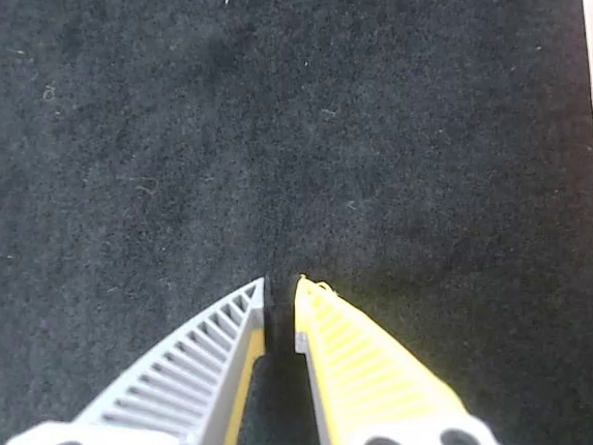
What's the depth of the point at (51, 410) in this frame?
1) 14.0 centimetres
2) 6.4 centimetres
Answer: 1
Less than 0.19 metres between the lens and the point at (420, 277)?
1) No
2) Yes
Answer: 2
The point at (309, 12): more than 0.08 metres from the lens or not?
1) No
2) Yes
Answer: 2
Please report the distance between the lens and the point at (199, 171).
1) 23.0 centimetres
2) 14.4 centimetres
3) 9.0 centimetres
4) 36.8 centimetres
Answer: 2
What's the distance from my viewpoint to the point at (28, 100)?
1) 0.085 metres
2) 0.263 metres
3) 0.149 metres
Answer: 3
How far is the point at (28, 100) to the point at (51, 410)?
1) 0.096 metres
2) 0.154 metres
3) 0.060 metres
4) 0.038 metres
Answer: 1
